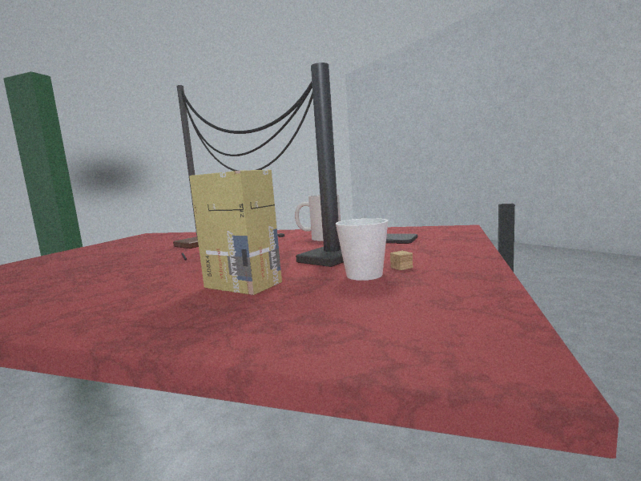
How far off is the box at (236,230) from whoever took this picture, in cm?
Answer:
about 45.8 cm
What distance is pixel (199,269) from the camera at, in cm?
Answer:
about 62.9 cm
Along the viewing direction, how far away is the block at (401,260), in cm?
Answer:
about 52.8 cm
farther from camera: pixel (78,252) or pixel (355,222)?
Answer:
pixel (78,252)
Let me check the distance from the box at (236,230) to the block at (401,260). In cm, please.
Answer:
about 24.2 cm
